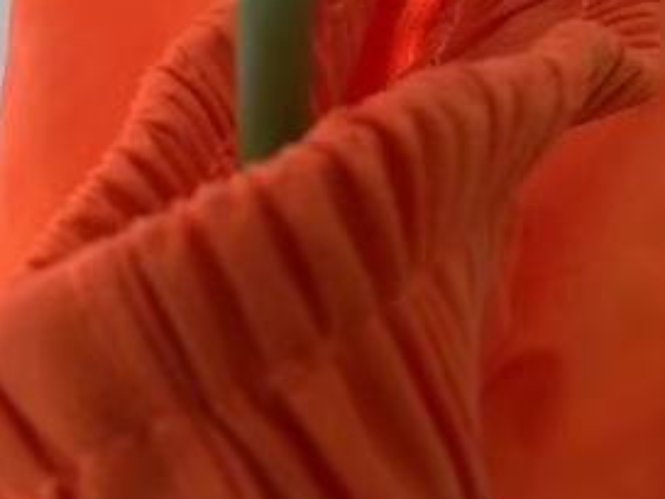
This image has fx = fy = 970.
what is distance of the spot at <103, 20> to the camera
The spot at <103, 20> appears at a camera distance of 14.1 centimetres.

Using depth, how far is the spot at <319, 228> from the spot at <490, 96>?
The spot at <319, 228> and the spot at <490, 96> are 1.9 centimetres apart.

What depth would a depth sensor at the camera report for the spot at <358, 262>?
Looking through the camera, the spot at <358, 262> is about 7.5 centimetres away.

